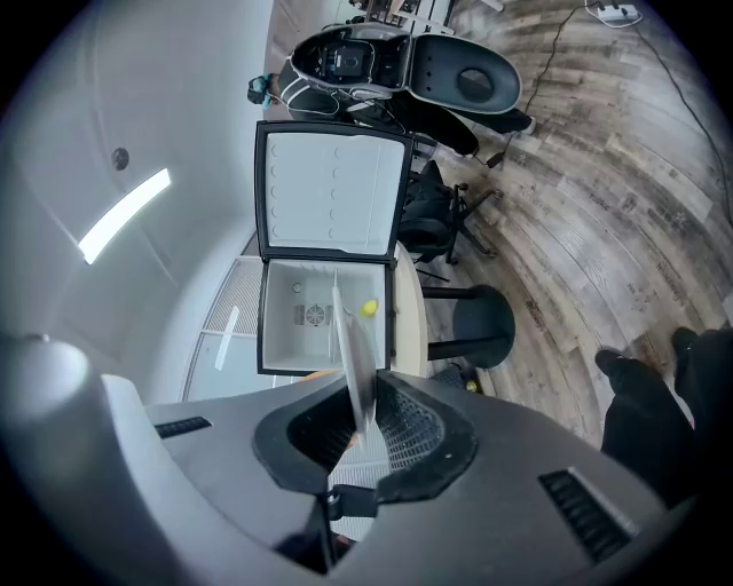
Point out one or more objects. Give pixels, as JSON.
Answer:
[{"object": "plate", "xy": [353, 349]}]

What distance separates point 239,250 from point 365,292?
2.373m

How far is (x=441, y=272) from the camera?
1406 millimetres

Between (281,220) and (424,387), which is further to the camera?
(281,220)

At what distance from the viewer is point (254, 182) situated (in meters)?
0.386

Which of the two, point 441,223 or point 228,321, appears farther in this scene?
point 228,321

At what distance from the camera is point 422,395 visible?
2.84 inches

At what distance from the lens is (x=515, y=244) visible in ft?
2.495

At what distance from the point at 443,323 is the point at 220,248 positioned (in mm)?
3044

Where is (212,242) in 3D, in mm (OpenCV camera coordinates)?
(-2447, -771, 2098)

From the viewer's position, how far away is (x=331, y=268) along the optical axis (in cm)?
63.8

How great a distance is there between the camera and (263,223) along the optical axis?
45.2cm

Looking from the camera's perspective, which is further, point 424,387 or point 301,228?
point 301,228

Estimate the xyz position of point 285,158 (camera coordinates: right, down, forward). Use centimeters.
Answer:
(-22.3, -35.7, 36.9)

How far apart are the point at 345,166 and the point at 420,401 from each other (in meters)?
0.520

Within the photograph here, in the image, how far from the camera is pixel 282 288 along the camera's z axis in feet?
2.175

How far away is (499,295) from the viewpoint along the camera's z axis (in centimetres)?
85.2

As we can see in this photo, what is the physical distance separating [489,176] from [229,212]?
11.653 feet
